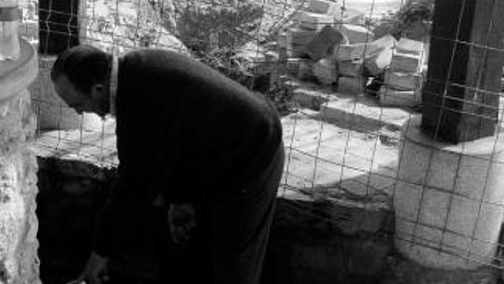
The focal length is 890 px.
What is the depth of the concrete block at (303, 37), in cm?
694.9
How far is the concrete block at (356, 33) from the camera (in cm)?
666.0
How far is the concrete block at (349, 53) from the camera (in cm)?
625.0
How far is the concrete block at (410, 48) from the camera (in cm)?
607.0
